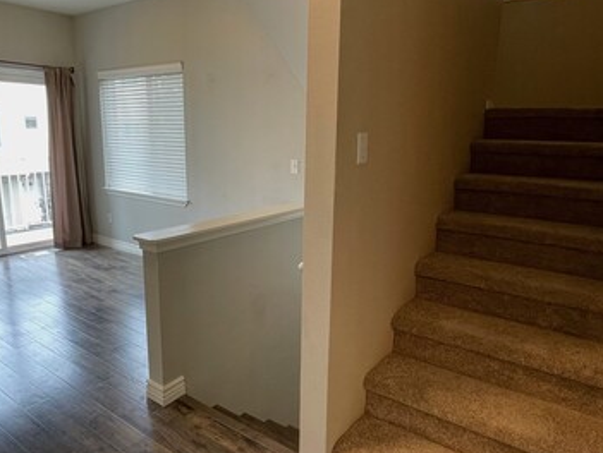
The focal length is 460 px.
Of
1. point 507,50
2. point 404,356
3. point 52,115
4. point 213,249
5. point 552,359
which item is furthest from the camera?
point 52,115

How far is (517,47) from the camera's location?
11.9 feet

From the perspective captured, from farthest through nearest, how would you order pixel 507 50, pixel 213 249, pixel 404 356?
1. pixel 507 50
2. pixel 213 249
3. pixel 404 356

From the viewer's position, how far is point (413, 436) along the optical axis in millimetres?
1866

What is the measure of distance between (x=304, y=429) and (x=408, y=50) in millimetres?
1613

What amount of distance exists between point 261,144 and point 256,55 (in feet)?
2.45

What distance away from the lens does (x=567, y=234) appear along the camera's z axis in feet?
6.90

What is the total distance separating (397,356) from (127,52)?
14.5ft

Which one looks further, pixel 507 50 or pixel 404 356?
pixel 507 50

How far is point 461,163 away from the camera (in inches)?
107

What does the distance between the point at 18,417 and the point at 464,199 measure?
8.60ft

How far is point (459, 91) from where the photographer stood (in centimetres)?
259

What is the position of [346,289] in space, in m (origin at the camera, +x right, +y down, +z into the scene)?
(0.17, 0.24, 1.75)

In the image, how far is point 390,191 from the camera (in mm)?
1964

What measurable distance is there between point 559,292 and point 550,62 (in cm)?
235

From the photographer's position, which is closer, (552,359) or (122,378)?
(552,359)

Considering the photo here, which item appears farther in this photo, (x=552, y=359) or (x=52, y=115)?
(x=52, y=115)

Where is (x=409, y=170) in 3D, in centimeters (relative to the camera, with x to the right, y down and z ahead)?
(50, -25, 210)

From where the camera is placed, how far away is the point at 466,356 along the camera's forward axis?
1.97 meters

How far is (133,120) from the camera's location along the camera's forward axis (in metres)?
5.14

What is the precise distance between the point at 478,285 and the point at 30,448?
217 centimetres

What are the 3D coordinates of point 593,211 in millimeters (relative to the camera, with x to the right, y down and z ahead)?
(1447, -70, 2274)

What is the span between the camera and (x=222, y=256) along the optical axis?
2.69 metres
